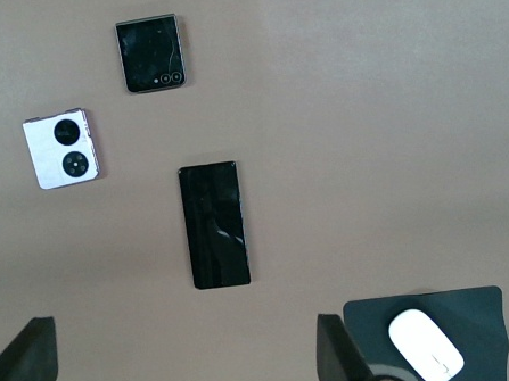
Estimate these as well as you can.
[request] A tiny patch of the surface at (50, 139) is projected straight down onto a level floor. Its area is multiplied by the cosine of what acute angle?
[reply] 1 degree.
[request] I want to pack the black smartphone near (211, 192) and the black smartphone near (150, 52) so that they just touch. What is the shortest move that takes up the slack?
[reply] 0.097 m.
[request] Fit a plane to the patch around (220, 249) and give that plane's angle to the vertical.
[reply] 89 degrees.
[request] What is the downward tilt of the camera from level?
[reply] 78 degrees.
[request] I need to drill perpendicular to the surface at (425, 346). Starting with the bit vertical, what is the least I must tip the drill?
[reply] 3 degrees.
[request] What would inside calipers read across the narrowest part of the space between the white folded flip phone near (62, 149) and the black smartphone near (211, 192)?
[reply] 0.099 m.
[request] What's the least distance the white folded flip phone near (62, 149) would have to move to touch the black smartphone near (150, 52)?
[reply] 0.060 m.
